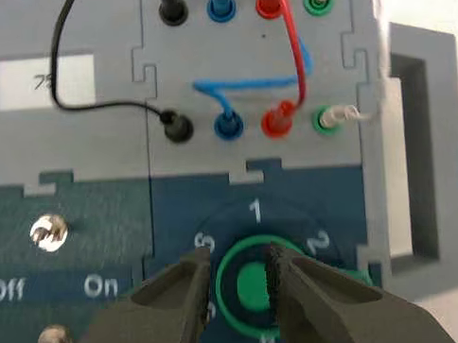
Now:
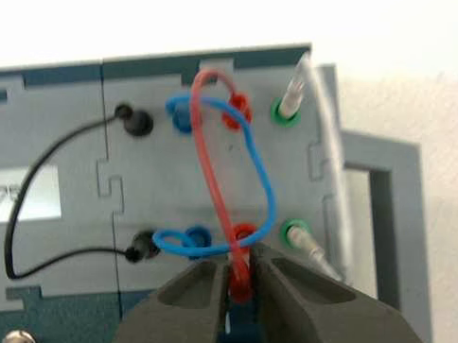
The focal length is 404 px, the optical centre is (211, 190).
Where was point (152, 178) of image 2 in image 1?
[186, 65]
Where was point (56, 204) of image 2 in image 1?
[90, 91]
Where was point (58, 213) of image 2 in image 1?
[92, 100]
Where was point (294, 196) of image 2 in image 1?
[327, 83]
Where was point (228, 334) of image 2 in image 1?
[258, 222]
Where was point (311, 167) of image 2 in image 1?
[344, 55]
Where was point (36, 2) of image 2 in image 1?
out of view
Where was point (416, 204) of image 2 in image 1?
[452, 94]
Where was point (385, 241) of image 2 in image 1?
[420, 134]
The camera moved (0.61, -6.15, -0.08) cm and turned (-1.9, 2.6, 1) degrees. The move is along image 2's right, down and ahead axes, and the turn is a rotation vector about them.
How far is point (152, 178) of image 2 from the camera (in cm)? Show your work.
Same point in image 1: (186, 65)
Lens distortion: small
With the camera's turn undone = (186, 65) rotated by (1.9, -2.6, -1) degrees = (165, 50)
Shift in y = 50 − 178 = -128 px
Pixels from centre = 50 − 190 = -140 px
Depth = (focal length × move down − pixels from centre × move ahead) ÷ shift = (404 × (-6.15) − (-140) × (-0.08)) ÷ (-128) = (-2484.6 − 11.2) ÷ (-128) = -2495.8 ÷ (-128) = 19.5 cm
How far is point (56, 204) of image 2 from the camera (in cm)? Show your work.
Same point in image 1: (90, 91)
Lens distortion: small
With the camera's turn undone = (90, 91) rotated by (1.9, -2.6, -1) degrees = (67, 77)
Shift in y = 77 − 204 = -127 px
Pixels from centre = 77 − 190 = -113 px
Depth = (focal length × move down − pixels from centre × move ahead) ÷ shift = (404 × (-6.15) − (-113) × (-0.08)) ÷ (-127) = (-2484.6 − 9.04) ÷ (-127) = -2493.64 ÷ (-127) = 19.6 cm
